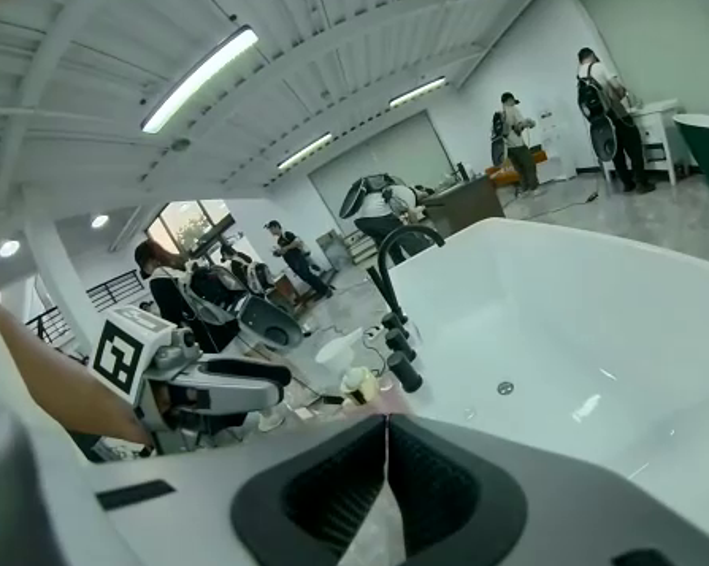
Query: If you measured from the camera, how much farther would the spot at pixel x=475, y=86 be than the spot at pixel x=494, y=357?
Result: 9.5 feet
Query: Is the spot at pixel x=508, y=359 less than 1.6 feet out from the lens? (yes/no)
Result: no
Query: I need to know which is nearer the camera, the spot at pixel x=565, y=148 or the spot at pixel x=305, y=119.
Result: the spot at pixel x=565, y=148
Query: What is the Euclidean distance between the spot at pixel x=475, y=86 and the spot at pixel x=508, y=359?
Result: 18.5 feet
